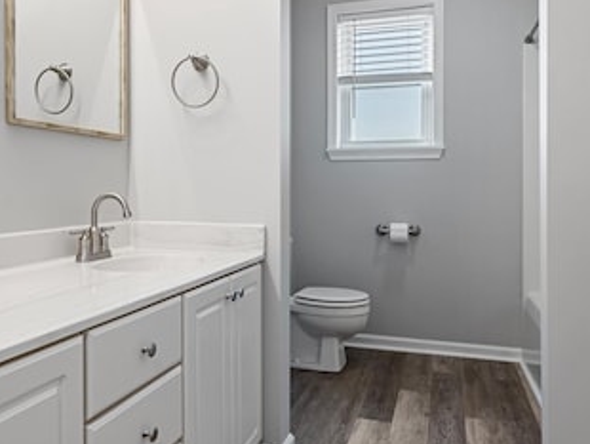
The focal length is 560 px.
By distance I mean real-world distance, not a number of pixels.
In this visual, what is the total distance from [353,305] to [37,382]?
2.30 meters

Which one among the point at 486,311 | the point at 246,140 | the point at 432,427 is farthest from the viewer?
the point at 486,311

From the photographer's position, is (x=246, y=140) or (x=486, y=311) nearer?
(x=246, y=140)

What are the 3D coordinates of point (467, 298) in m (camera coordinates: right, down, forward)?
(1.03, 0.46, 3.46)

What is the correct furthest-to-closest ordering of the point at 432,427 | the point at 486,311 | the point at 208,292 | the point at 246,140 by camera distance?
the point at 486,311 → the point at 432,427 → the point at 246,140 → the point at 208,292

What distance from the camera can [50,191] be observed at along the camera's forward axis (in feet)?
5.77

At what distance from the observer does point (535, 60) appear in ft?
10.4

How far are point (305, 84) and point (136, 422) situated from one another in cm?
288

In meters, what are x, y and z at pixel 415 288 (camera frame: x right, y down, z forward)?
(0.74, 0.41, 3.55)

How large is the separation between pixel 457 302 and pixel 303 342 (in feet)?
3.24

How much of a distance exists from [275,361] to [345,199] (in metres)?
1.73

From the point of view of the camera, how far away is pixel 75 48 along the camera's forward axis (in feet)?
6.06

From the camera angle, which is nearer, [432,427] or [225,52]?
[225,52]

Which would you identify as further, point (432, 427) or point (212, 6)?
point (432, 427)

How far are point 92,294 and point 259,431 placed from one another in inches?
41.0

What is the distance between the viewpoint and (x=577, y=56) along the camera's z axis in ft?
5.71

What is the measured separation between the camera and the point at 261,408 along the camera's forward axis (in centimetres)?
205

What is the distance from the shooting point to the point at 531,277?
3.23 metres

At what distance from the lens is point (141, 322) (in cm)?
120

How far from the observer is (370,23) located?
362 centimetres

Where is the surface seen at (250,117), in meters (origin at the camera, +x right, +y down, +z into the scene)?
(-0.17, -0.39, 2.04)

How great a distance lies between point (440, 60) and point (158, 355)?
2818 millimetres

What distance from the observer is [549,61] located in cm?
177
